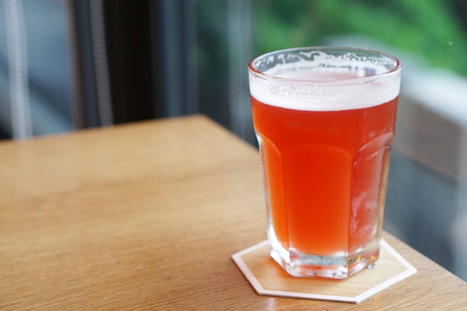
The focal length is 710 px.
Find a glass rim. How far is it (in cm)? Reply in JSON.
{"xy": [322, 81], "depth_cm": 38.3}
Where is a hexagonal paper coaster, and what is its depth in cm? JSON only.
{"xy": [319, 286], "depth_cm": 41.4}
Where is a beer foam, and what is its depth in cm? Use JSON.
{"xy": [326, 82], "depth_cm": 38.2}
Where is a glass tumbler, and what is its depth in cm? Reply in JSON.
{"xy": [324, 153], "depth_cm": 40.0}
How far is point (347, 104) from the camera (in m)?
0.386
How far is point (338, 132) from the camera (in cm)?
39.3
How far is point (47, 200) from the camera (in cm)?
54.2
